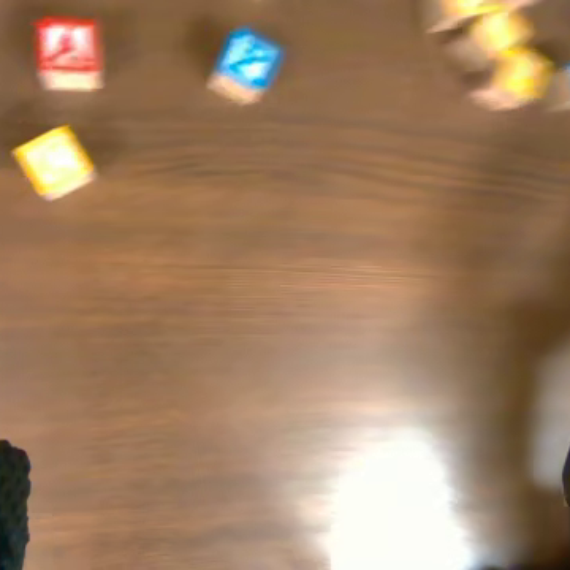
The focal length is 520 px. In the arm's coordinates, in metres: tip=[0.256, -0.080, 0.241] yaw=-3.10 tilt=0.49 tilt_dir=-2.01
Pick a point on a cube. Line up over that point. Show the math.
Cube: at (53, 159)
Going straight down, the gripper lands at: (187, 323)
Gap right in the picture ≈ -0.079 m
Gap up in the picture ≈ 0.099 m
Picture right, in the arm's axes = (cos(yaw), sin(yaw)) = (cos(-3.10), sin(-3.10)) = (-0.999, -0.042)
Picture up, in the arm's axes = (-sin(yaw), cos(yaw)) = (0.042, -0.999)
Move = gap right · picture right + gap up · picture up = -0.079 · (-0.999, -0.042) + 0.099 · (0.042, -0.999) = (0.083, -0.096) m
New position = tip + move = (0.256, -0.080) + (0.083, -0.096) = (0.339, -0.176) m
Length of the move = √(0.083² + (-0.096)²) = 0.127 m
Already lined up (within 0.02 m)? 0.127 ≥ 0.02, so no
